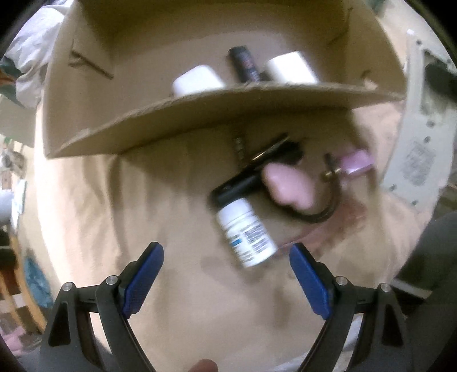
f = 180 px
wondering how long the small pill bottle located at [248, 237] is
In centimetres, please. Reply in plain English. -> From one end to the other, the small pill bottle located at [248, 237] is roughly 5.1 centimetres.
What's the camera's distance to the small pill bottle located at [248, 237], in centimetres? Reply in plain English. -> Along the camera's viewing axis, the small pill bottle located at [248, 237] is 12.6 centimetres out.
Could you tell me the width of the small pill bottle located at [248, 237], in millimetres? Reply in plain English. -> The breadth of the small pill bottle located at [248, 237] is about 29 millimetres.
